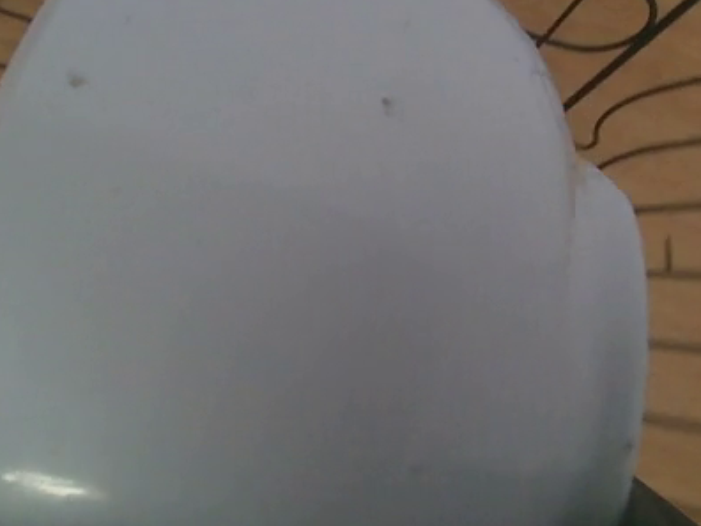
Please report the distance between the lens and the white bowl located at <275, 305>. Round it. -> About 6 centimeters.
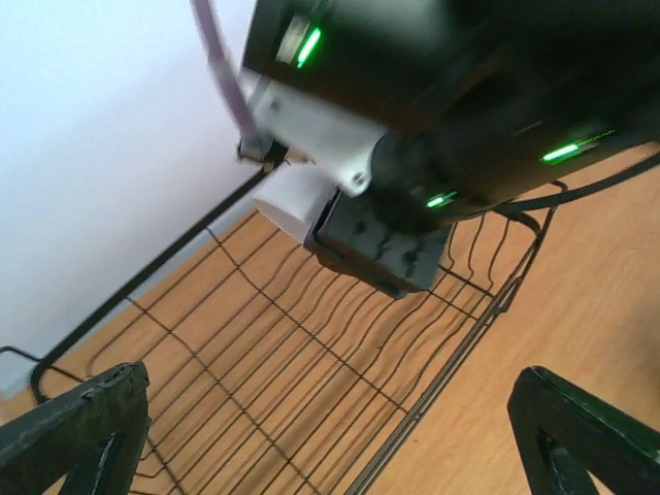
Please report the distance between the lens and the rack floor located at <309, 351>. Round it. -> About 51 centimeters.
